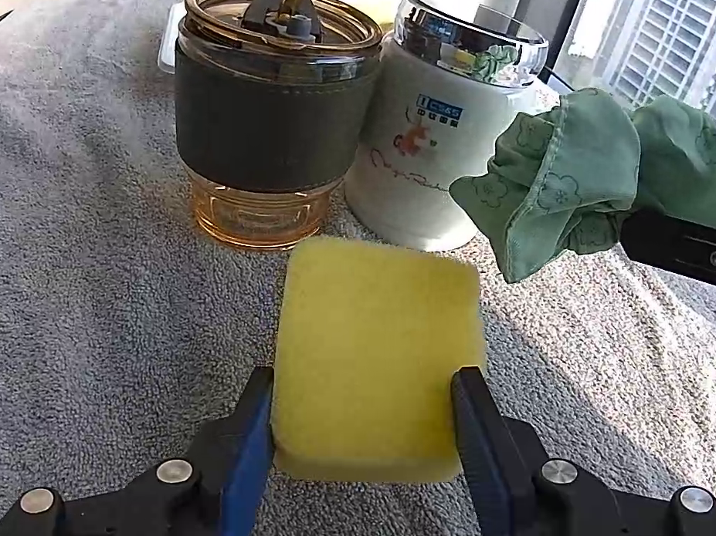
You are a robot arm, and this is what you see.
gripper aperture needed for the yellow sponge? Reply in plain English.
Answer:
About 4cm across.
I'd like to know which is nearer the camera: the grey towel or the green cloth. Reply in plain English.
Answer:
The green cloth, it seems.
